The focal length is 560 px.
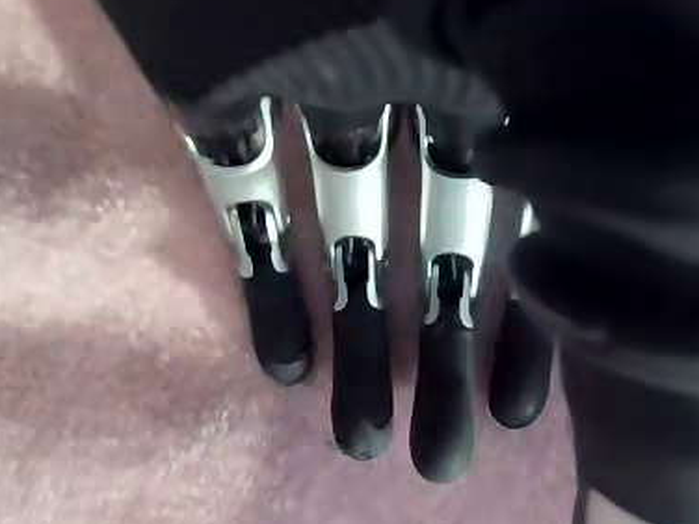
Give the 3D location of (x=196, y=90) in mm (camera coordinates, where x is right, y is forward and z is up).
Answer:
(-19, 77, 21)

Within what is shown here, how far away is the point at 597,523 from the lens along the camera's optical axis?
0.205 ft

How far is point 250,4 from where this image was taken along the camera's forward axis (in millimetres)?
85

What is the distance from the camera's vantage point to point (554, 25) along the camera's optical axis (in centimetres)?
6.5

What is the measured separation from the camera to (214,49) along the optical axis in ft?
0.23

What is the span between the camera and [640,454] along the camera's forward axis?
5.3cm

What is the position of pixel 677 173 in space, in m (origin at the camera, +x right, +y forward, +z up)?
(0.031, 0.051, 0.008)

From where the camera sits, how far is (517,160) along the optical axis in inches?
2.77

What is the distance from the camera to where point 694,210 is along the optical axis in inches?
2.04

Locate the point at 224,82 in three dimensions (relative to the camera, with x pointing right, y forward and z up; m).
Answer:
(-0.016, 0.079, 0.022)

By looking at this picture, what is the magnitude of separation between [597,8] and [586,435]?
0.05 m

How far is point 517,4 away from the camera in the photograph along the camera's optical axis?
0.222 feet

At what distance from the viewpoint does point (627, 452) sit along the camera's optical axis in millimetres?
55
